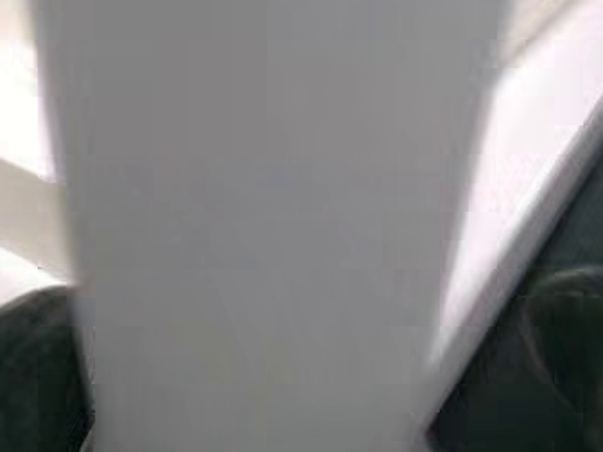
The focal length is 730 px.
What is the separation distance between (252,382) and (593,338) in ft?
0.141

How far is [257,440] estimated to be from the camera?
0.066 metres

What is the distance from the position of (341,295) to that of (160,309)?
0.016 metres

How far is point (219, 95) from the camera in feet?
0.182

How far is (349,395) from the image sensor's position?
0.230 feet

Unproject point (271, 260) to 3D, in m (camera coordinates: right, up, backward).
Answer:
(-0.003, -0.003, -0.062)

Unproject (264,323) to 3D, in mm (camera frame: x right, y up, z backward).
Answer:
(-3, -8, -59)

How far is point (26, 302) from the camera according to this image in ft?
0.224

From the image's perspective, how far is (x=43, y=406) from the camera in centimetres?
6.8

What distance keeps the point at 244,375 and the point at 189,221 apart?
0.046ft

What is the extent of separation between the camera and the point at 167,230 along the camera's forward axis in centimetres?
6.3

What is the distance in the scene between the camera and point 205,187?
0.197ft

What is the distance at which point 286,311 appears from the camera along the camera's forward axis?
60 mm

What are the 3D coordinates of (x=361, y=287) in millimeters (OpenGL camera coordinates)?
(5, -5, -63)

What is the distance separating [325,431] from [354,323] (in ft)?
0.041

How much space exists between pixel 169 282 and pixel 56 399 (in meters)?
0.017

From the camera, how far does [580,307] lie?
0.086m

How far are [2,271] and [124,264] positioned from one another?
95 mm
